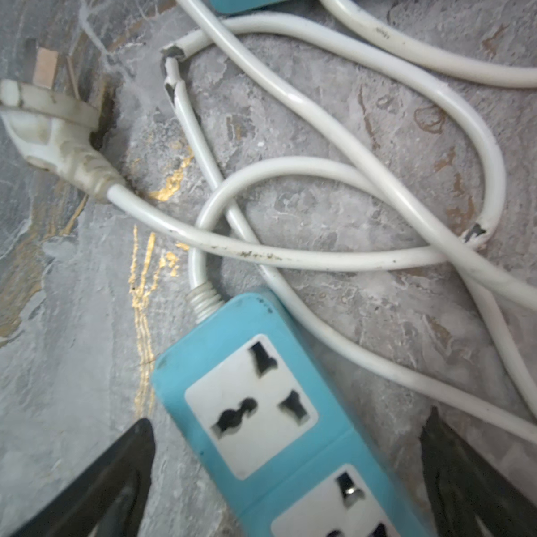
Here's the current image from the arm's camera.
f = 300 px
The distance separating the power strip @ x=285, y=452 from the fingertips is 1.0 cm.
